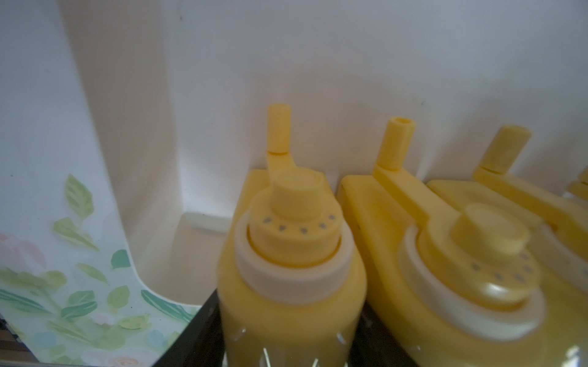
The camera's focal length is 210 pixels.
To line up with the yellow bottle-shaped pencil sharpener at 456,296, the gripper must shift right.
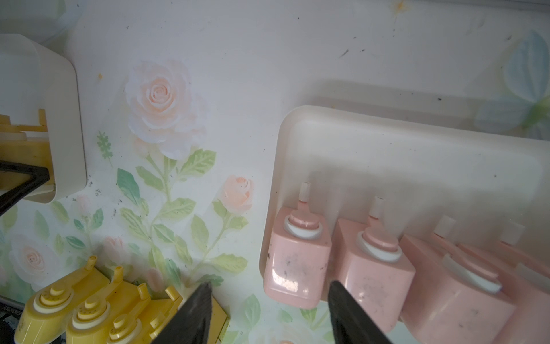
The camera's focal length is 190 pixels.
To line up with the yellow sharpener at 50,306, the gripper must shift left.
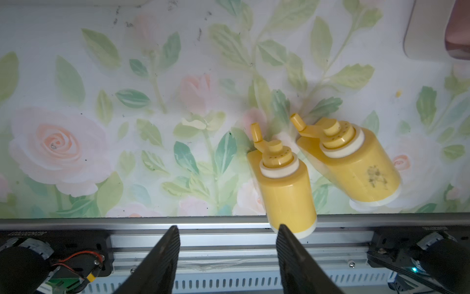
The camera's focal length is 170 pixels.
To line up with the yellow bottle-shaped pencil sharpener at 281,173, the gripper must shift right.
